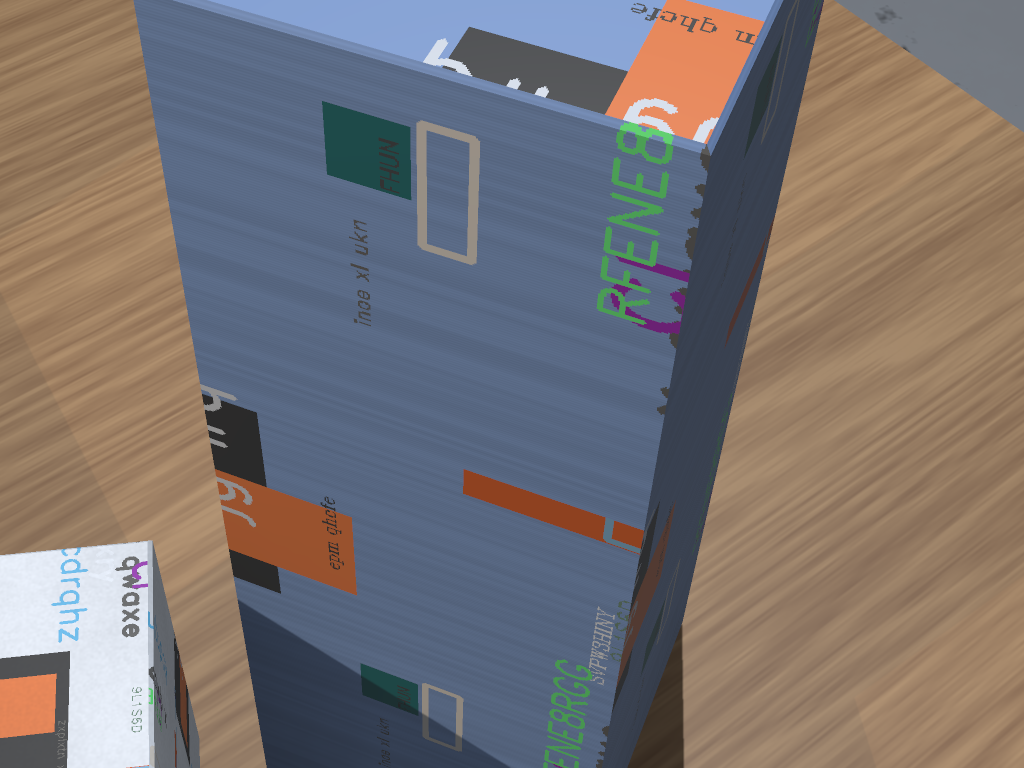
the spot at pixel x=777, y=589 z-depth: 0.391 metres
z offset the spot at pixel x=80, y=172 from the spot at pixel x=581, y=29: 0.281 metres
closer to viewer the spot at pixel x=355, y=342 vs the spot at pixel x=447, y=702: the spot at pixel x=355, y=342
